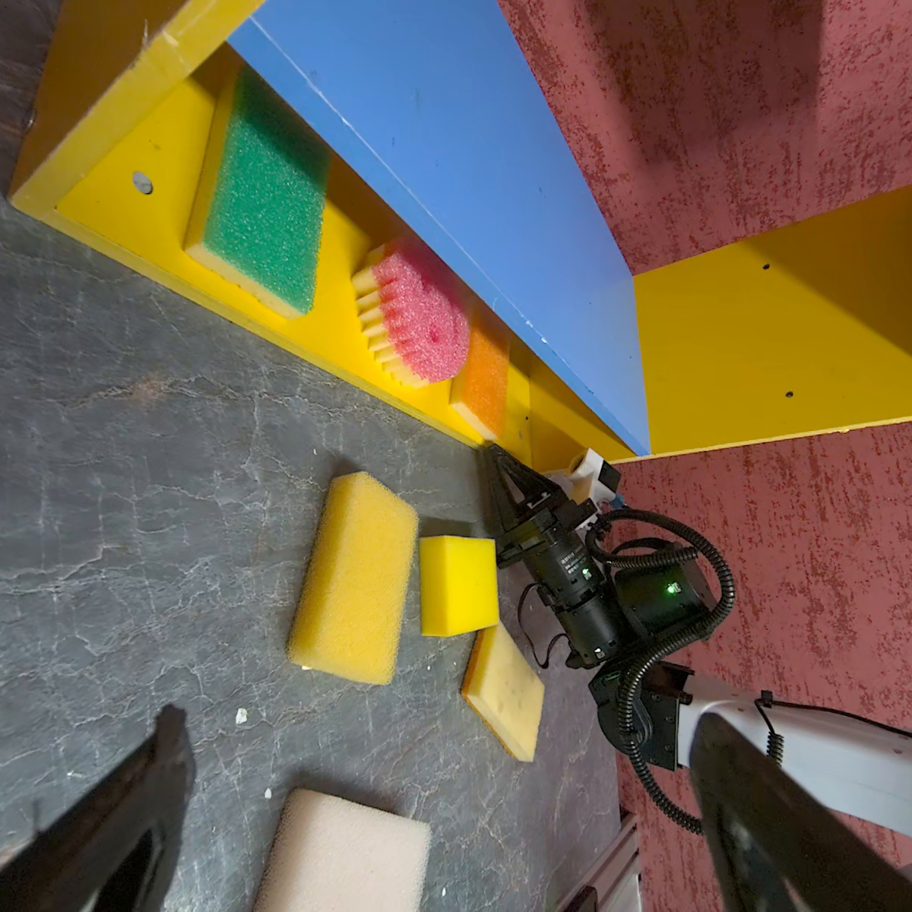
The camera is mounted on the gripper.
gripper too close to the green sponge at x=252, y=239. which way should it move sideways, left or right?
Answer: right
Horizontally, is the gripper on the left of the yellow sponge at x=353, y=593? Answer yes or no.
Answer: no
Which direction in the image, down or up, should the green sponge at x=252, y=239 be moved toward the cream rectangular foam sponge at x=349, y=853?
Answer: down
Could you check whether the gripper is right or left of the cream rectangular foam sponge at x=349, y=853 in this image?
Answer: right
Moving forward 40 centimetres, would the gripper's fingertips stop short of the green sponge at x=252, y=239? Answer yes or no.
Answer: no
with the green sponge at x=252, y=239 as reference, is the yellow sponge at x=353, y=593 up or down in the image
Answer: down
